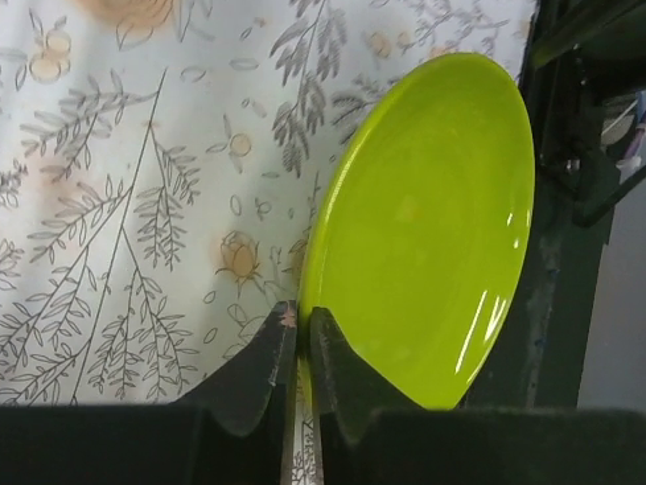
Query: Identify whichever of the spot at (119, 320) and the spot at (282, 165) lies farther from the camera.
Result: Probably the spot at (282, 165).
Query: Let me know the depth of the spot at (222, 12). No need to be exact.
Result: It's roughly 22 cm from the lens.
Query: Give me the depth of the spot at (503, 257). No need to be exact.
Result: It's roughly 23 cm from the lens.
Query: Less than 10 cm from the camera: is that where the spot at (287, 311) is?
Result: no
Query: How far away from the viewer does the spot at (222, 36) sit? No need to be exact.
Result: 22 cm, roughly.
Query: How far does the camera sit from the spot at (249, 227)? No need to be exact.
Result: The camera is 22 cm from the spot at (249, 227).
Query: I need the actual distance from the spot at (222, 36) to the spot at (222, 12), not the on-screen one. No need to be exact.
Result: 1 cm
